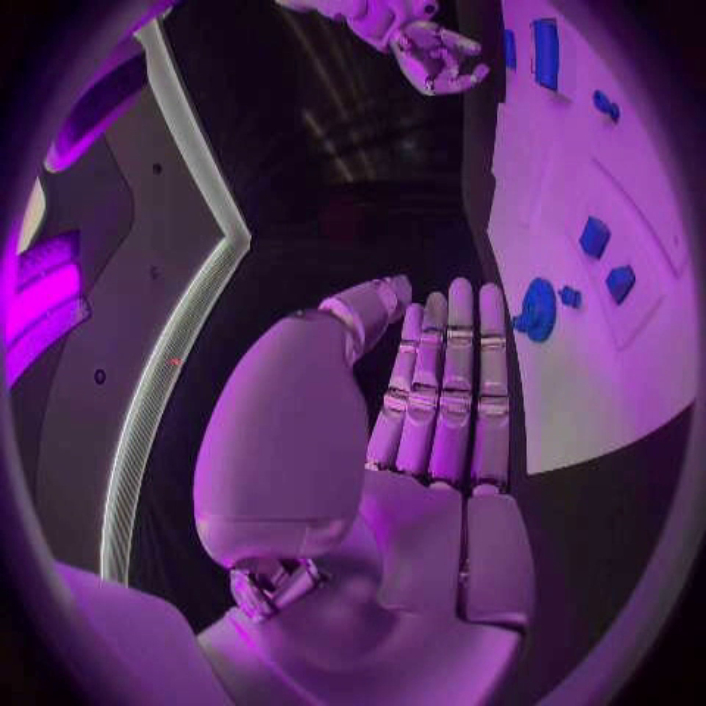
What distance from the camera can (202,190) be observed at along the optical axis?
43.88 inches

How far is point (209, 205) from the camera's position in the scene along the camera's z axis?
1201 millimetres

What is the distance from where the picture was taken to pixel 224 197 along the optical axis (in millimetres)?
1281

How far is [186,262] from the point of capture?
118.2 centimetres
